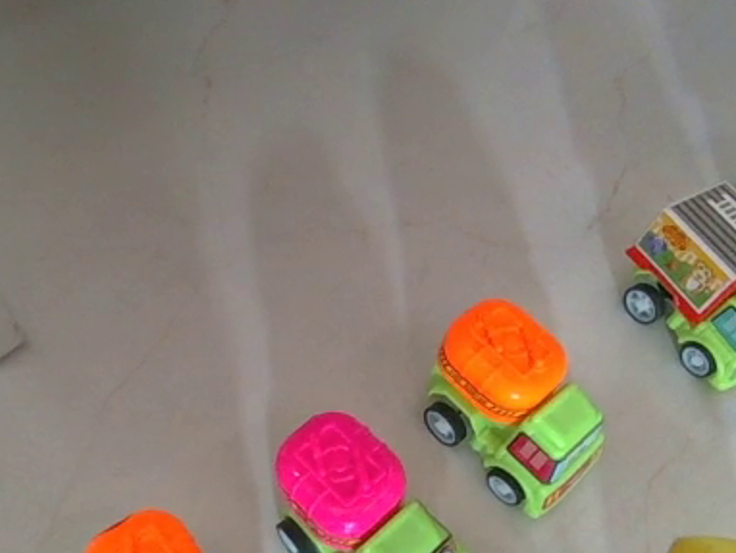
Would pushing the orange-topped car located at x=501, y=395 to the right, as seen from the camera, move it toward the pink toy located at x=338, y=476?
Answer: no
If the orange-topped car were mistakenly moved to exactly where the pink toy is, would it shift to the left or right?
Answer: left
